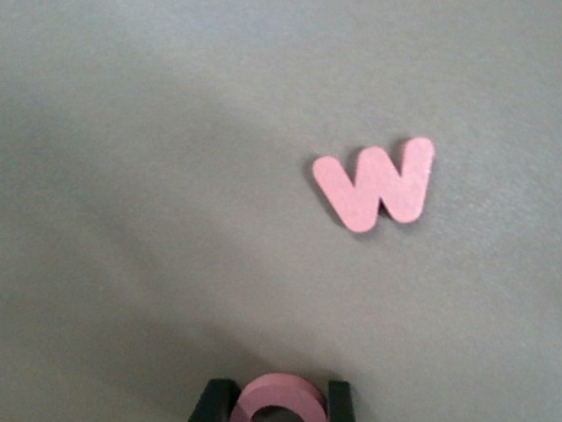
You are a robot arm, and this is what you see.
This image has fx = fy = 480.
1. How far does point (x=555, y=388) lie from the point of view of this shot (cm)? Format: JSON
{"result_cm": 14.8}
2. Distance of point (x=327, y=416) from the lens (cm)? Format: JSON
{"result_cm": 14.1}
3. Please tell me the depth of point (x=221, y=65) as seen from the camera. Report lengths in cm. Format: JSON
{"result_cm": 14.3}
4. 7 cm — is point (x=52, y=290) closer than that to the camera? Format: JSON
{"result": false}
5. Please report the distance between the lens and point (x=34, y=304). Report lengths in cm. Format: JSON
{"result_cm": 15.0}
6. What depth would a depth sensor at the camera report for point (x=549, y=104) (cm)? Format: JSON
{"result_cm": 14.1}
